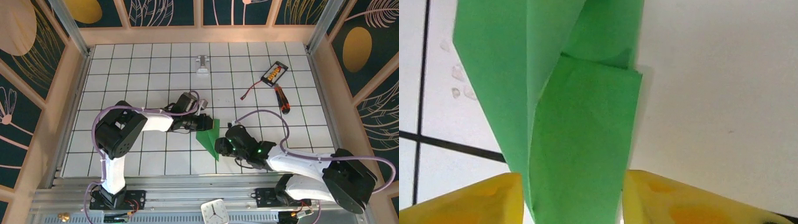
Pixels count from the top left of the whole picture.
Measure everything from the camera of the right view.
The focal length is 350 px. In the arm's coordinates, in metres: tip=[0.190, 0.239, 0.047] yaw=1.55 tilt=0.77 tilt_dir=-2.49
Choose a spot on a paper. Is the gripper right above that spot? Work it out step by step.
Paper: at (582, 130)
Spot straight below the gripper: (626, 167)
Gap right in the picture ≈ -0.016 m
Gap up in the picture ≈ 0.013 m
Picture right, in the arm's axes = (cos(yaw), sin(yaw)) = (cos(1.55), sin(1.55)) = (0.021, 1.000)
Picture up, in the arm's axes = (-sin(yaw), cos(yaw)) = (-1.000, 0.021)
Move = gap right * picture right + gap up * picture up = -0.016 * (0.021, 1.000) + 0.013 * (-1.000, 0.021) = (-0.013, -0.016) m
New position = tip + move = (0.190, 0.239) + (-0.013, -0.016) = (0.177, 0.223) m
Length of the move = sqrt((-0.013)^2 + (-0.016)^2) = 0.021 m
Lined up (within 0.02 m)? 0.021 >= 0.02, so no
